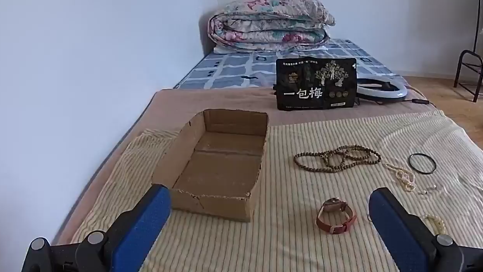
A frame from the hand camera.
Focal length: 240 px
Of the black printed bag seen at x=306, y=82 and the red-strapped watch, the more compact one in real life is the red-strapped watch.
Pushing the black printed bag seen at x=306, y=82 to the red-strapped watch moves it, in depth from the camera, closer
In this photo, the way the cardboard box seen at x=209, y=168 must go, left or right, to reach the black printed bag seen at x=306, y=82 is right.
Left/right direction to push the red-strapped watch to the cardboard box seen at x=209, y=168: left.
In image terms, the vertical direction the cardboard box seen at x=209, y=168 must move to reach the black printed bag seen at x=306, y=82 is up.
